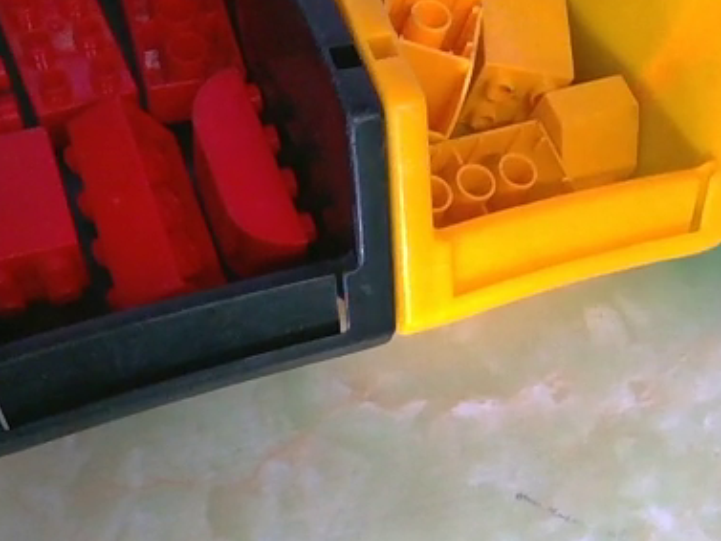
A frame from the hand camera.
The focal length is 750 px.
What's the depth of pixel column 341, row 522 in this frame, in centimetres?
It's about 21.6 centimetres away.
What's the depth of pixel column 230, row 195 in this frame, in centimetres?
It's about 21.5 centimetres away.
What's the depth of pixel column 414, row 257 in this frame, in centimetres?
It's about 19.9 centimetres away.
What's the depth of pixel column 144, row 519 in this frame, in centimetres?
It's about 20.5 centimetres away.
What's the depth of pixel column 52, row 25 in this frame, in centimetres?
It's about 23.8 centimetres away.
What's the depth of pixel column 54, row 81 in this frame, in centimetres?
It's about 23.0 centimetres away.
